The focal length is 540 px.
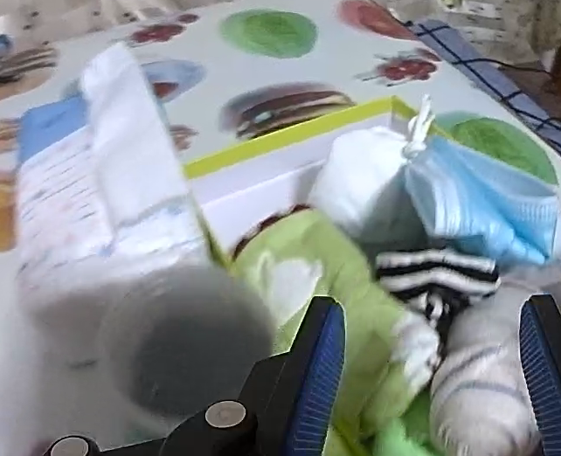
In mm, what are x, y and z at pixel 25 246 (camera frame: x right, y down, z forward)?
(-119, 11, 229)

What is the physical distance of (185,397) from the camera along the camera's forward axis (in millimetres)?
181

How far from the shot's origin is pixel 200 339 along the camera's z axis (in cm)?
19.7

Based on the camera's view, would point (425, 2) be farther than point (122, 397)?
Yes

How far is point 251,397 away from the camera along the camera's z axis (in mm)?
91

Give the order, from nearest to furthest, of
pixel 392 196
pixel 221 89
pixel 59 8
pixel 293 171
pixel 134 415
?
1. pixel 134 415
2. pixel 392 196
3. pixel 293 171
4. pixel 221 89
5. pixel 59 8

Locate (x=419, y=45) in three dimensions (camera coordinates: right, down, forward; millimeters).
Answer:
(121, -165, 456)

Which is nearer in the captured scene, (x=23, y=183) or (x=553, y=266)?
(x=553, y=266)

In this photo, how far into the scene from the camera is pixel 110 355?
19.2 cm

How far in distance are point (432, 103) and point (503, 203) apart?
211 millimetres

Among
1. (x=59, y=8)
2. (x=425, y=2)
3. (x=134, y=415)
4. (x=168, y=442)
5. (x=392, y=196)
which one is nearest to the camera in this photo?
(x=168, y=442)

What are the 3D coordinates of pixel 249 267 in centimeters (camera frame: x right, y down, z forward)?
(-1.5, 1.9, 25.6)

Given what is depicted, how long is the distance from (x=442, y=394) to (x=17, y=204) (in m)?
0.213

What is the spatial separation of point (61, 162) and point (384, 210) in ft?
0.533

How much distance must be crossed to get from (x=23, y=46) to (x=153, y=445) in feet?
1.925

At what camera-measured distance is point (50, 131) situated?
0.273 meters

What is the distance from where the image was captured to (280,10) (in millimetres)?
505

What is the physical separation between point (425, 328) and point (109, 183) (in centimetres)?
14.2

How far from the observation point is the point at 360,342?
0.655ft

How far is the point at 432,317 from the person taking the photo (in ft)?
0.656

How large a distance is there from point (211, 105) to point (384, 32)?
185 millimetres

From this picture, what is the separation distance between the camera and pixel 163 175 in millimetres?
219

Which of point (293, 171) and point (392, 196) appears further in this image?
point (293, 171)
